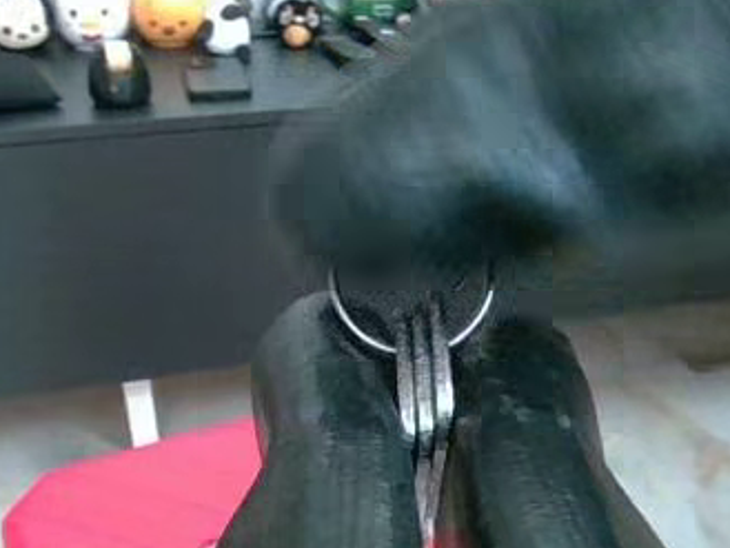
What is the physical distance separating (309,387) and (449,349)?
16mm

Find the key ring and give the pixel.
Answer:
(407, 316)

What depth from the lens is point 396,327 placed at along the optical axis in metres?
0.089

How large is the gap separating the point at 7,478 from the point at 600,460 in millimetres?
1376

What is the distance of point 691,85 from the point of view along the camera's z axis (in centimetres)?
7.7

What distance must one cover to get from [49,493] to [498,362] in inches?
24.58

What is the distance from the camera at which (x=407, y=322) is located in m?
0.088

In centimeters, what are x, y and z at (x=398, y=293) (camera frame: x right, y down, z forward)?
(0.3, 0.2, 8.4)

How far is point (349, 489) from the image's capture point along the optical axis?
67mm

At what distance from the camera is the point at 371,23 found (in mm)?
1357

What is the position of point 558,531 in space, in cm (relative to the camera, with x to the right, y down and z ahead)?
(1.4, 1.8, 6.3)

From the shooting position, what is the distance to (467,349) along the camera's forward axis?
9.1 cm

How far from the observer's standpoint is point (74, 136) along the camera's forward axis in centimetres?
97.1

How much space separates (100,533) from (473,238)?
592 mm

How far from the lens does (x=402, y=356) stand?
0.088m
